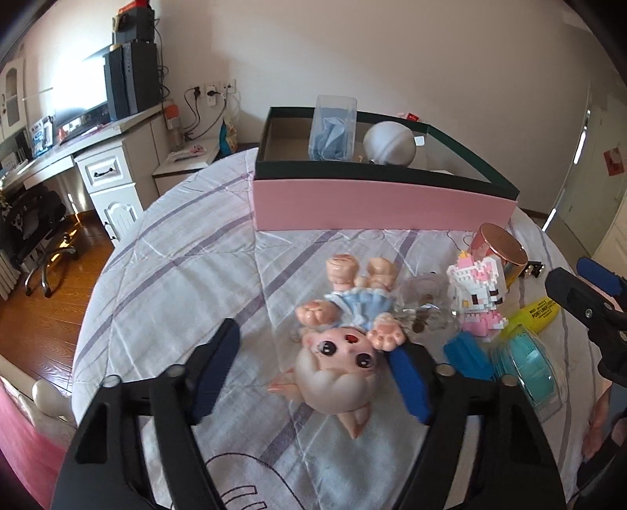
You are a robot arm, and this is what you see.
(1) How much farther than the pink big-headed plastic doll seen at <336, 365> is the round table seen at <164, 251> from the camera?
Solution: 76 millimeters
(2) the camera and the pink box seen at <376, 200> more than 100 millimeters apart? (Y/N)
Solution: Y
(3) Point <124, 354> or point <432, 238>: which one is nearer the camera?
Solution: Point <124, 354>
(4) Let me know the depth of point <374, 181>.
Solution: 171 millimeters
(5) How far is the pink big-headed plastic doll seen at <336, 365> located from point <374, 181>?
Solution: 135 millimeters
